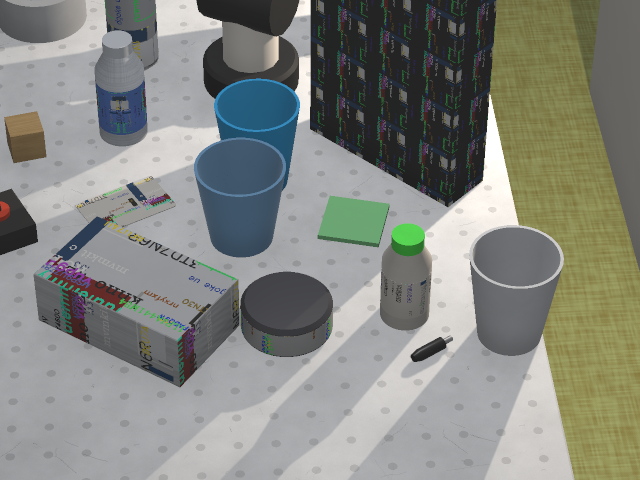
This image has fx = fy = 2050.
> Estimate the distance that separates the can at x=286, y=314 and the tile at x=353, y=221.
around 0.6 ft
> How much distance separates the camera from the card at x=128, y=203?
around 6.6 ft
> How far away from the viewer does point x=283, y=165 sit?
around 6.3 ft
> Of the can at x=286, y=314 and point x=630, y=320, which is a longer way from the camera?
point x=630, y=320
